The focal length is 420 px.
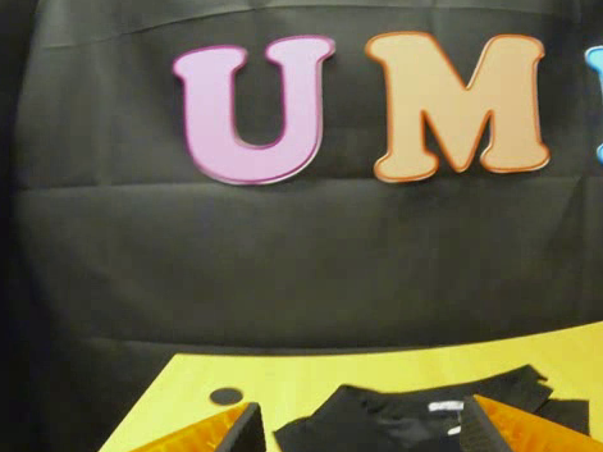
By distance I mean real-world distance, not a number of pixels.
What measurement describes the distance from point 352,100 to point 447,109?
168mm

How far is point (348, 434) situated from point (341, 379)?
161 mm

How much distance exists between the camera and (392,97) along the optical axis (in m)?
0.65

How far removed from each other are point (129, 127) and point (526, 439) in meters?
0.80

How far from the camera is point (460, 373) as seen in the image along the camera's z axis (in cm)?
55.2

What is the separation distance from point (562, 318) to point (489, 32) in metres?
0.66

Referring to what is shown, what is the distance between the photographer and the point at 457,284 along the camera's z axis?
70.2cm

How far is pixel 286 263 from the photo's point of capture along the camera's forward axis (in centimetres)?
72.1

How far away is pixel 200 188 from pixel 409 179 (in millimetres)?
371

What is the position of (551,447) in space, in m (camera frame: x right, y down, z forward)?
(0.066, 0.072, 0.081)

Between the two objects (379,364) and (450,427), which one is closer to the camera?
(450,427)

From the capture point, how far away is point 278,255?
719 millimetres

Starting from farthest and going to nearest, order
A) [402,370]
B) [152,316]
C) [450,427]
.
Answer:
[152,316]
[402,370]
[450,427]

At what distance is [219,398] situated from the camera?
52.7 centimetres

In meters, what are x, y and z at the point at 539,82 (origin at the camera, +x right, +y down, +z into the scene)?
(0.435, -0.304, 0.614)

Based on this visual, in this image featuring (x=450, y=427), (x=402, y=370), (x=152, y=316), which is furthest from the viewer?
(x=152, y=316)

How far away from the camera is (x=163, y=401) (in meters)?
0.52

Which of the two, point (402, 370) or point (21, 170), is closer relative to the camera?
point (402, 370)

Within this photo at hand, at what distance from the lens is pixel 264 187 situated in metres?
0.70

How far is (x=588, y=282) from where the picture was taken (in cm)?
65.4

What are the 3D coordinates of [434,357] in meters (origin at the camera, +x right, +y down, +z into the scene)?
(0.215, 0.252, 0.615)

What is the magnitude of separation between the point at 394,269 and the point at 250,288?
0.27 m
